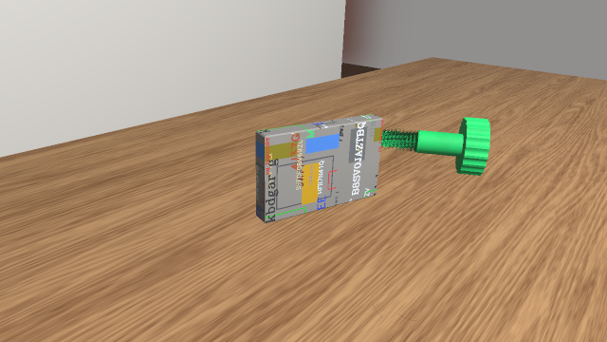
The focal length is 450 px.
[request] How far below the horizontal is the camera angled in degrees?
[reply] 23°
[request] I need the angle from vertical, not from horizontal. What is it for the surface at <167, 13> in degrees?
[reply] 0°
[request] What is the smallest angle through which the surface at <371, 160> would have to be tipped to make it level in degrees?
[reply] 90°
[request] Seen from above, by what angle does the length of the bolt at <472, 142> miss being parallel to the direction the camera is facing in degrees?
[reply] 79°
